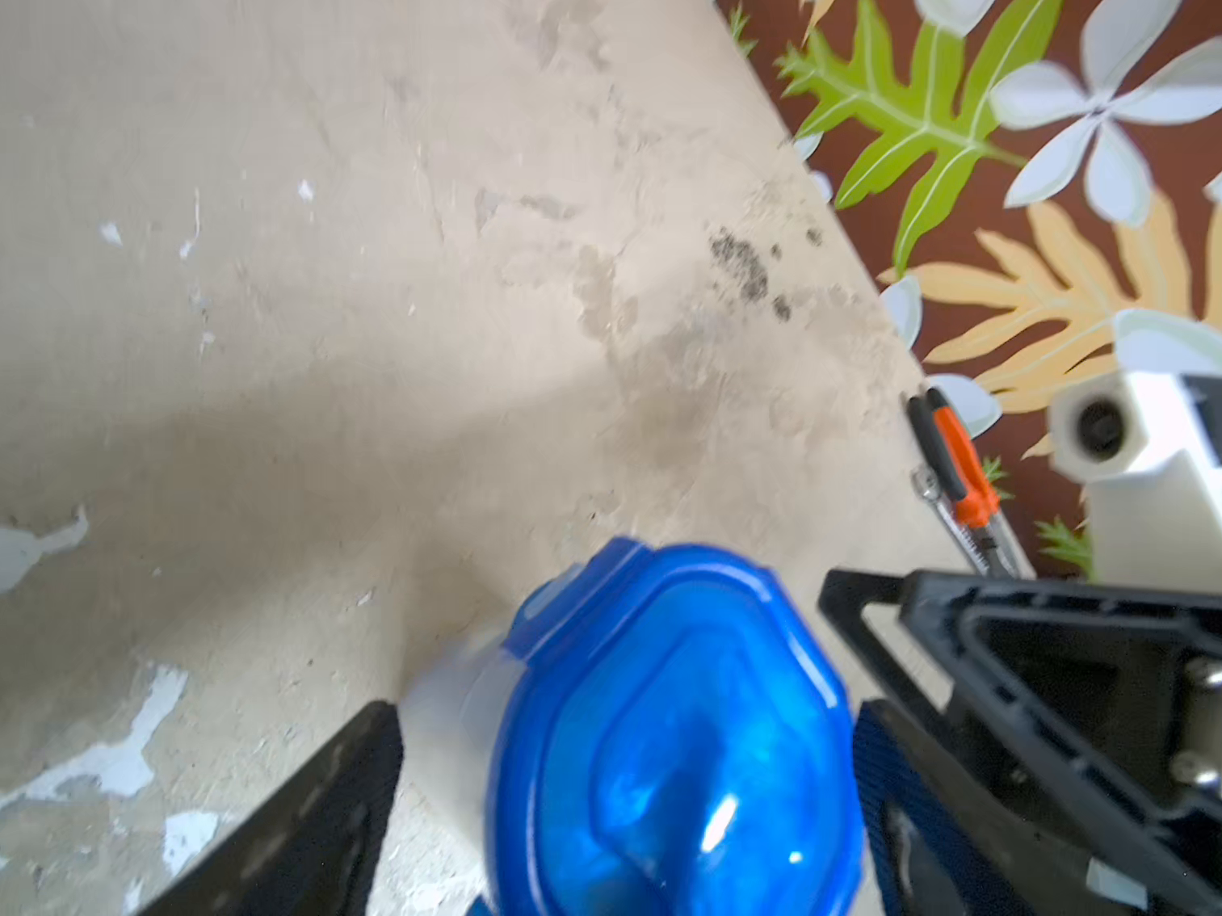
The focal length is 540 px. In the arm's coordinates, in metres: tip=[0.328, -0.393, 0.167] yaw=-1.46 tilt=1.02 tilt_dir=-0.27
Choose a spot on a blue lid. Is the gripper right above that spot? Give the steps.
Blue lid: pixel (674, 776)
Where the gripper would land: (628, 732)
Gap right in the image ≈ 0.010 m
Gap up in the image ≈ -0.007 m
Image right, in the arm's axes = (cos(yaw), sin(yaw)) = (cos(-1.46), sin(-1.46)) = (0.111, -0.994)
Image up, in the arm's axes = (-sin(yaw), cos(yaw)) = (0.994, 0.111)
Move = gap right * image right + gap up * image up = 0.010 * (0.111, -0.994) + (-0.007) * (0.994, 0.111) = (-0.006, -0.011) m
New position = tip + move = (0.328, -0.393) + (-0.006, -0.011) = (0.322, -0.404) m
Length of the move = sqrt((-0.006)^2 + (-0.011)^2) = 0.013 m
Lined up (within 0.02 m)? 0.013 < 0.02, so yes
